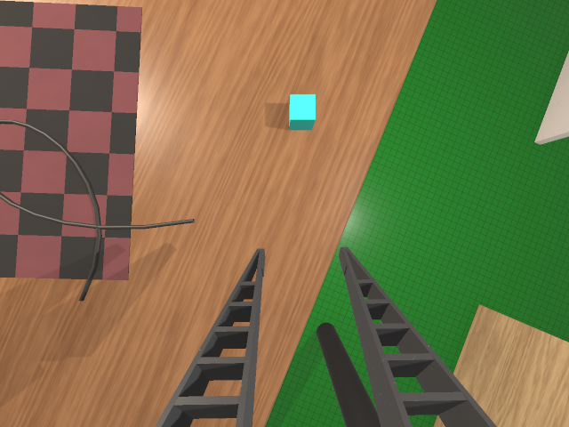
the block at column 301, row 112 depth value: 10 in
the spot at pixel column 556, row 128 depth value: 37 in
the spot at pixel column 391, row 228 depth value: 39 in
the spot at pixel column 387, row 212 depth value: 39 in
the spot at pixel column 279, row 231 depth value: 11 in
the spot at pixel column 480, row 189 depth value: 40 in
